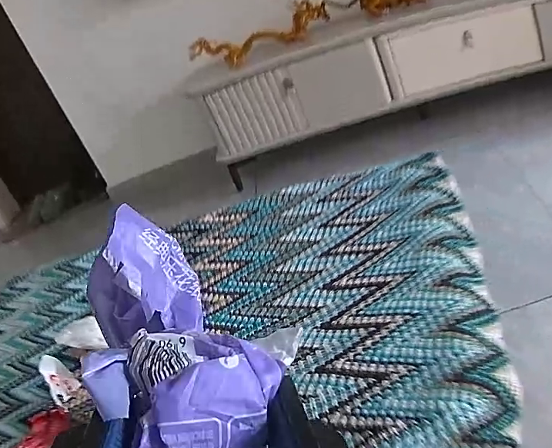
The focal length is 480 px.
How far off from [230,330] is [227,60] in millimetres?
1395

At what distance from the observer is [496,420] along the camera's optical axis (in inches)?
9.25

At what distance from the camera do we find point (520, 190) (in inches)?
44.80

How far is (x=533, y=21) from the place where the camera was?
134.5 cm

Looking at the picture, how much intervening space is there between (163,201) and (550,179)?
135.8 centimetres

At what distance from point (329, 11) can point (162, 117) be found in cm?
77.7

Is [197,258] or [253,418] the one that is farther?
[197,258]

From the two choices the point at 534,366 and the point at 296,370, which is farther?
the point at 534,366

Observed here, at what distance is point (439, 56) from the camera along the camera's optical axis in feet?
4.708

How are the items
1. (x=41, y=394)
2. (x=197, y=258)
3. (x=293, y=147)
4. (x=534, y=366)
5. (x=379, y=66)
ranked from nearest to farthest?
(x=41, y=394) → (x=197, y=258) → (x=534, y=366) → (x=379, y=66) → (x=293, y=147)

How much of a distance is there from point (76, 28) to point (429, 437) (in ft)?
6.087

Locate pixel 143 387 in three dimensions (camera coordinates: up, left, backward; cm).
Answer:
(-3.8, 3.0, -10.2)

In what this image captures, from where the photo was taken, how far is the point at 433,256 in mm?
350

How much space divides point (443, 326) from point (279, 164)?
57.32 inches

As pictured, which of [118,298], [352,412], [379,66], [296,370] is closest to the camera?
[118,298]

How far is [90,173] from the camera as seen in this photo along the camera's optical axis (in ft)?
7.523

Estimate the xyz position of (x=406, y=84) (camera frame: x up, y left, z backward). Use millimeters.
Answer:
(464, -442, -1495)

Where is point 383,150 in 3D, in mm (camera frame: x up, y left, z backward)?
(250, -363, -1559)

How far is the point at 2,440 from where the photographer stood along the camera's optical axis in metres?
0.338

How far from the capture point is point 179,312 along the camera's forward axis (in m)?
0.134

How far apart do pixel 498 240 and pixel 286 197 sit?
2.407 feet

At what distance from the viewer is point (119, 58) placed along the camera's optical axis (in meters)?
1.691

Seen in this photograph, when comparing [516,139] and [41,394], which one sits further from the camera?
[516,139]
